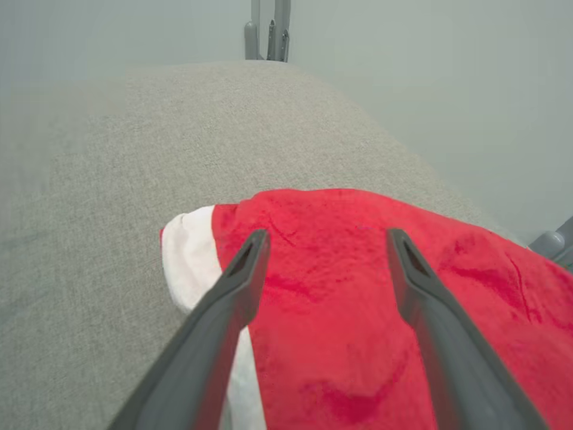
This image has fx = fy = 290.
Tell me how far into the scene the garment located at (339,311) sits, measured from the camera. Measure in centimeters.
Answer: Looks like 16.2 cm.
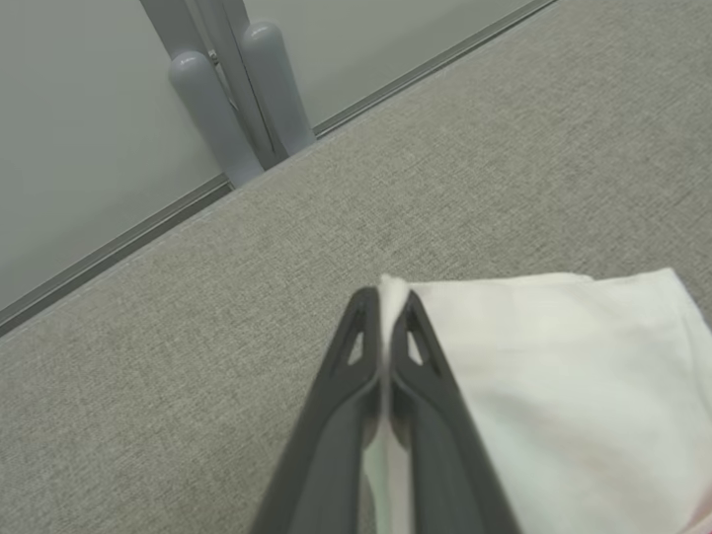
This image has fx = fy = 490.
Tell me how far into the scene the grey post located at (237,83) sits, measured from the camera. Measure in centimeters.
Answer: Looks like 48.4 cm.
